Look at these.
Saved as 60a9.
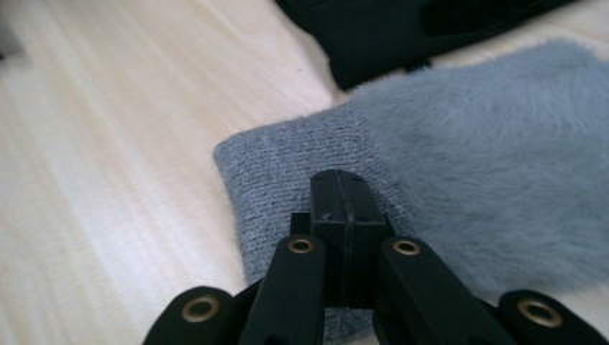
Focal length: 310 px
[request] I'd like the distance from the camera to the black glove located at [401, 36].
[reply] Around 15.0 cm.
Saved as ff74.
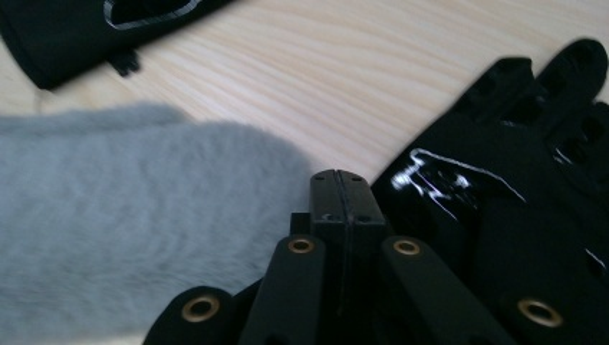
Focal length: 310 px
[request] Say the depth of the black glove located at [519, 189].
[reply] Around 12.5 cm.
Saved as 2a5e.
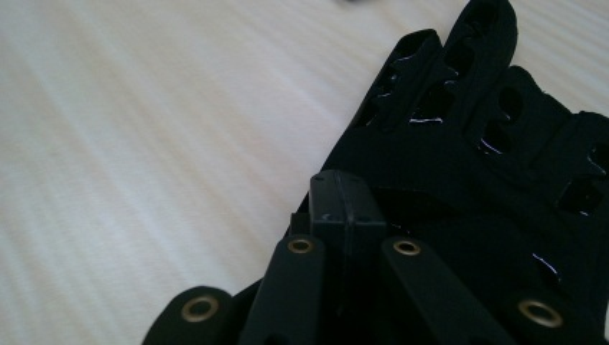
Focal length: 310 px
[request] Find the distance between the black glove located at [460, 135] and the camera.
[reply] Around 11.1 cm.
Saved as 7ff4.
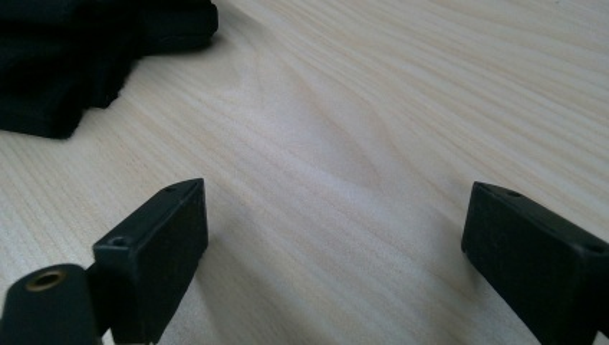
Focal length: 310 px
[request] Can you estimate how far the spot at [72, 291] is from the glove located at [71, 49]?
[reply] Around 11.1 cm.
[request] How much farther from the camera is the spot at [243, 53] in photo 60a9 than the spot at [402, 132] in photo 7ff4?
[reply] 5.0 cm.
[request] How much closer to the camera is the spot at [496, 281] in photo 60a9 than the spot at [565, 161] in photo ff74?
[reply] 3.3 cm.
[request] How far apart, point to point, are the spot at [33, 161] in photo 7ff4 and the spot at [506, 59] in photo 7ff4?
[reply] Around 20.3 cm.
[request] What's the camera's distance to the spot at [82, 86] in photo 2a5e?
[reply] Around 14.0 cm.
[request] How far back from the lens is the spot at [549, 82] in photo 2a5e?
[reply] Around 13.2 cm.
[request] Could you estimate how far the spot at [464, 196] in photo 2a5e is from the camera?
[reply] Around 10.2 cm.
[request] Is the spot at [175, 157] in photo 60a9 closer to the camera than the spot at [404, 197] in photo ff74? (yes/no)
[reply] No.
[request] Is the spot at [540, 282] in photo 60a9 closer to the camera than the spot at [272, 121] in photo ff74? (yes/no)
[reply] Yes.
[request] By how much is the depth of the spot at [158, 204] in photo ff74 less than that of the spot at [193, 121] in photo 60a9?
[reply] 3.5 cm.
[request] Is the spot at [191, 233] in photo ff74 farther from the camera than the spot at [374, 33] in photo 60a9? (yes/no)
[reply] No.
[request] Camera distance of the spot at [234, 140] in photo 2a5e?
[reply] Around 12.9 cm.
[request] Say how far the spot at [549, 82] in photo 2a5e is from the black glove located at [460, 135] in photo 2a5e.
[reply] Around 5.9 cm.
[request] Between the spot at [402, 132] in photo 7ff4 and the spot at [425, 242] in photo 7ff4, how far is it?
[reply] Around 4.4 cm.
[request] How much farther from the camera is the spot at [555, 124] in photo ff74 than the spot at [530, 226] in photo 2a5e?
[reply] 3.8 cm.
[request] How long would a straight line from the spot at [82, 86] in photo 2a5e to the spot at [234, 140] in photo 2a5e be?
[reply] Around 7.7 cm.
